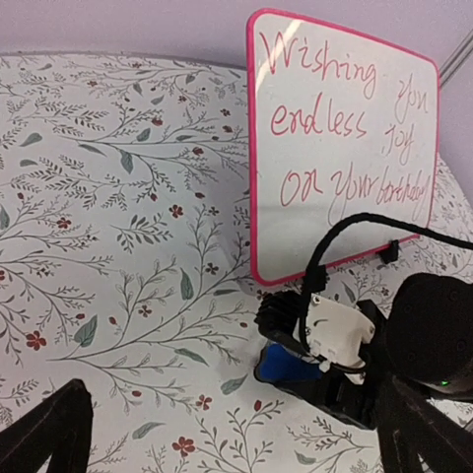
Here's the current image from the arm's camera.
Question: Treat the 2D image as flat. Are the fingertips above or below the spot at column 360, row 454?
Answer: above

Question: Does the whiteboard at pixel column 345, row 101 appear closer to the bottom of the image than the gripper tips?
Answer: no

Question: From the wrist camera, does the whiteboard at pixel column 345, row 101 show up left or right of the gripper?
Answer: right

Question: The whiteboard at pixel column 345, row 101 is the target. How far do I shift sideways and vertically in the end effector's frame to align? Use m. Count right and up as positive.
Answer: [0.120, 0.072]

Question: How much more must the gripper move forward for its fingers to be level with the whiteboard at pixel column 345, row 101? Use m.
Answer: 0.301

